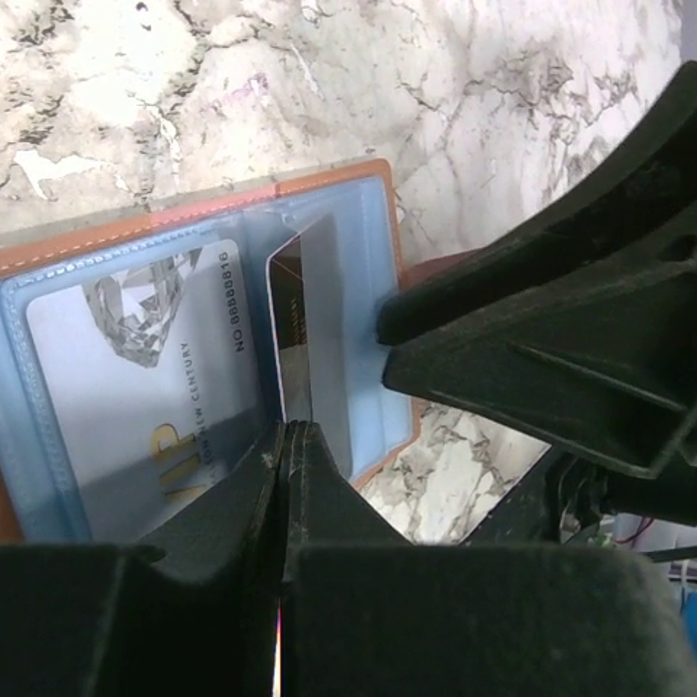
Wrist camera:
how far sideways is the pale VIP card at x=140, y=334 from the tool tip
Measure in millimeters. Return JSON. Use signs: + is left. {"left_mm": 31}
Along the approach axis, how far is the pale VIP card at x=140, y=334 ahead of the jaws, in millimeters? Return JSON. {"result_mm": 8}
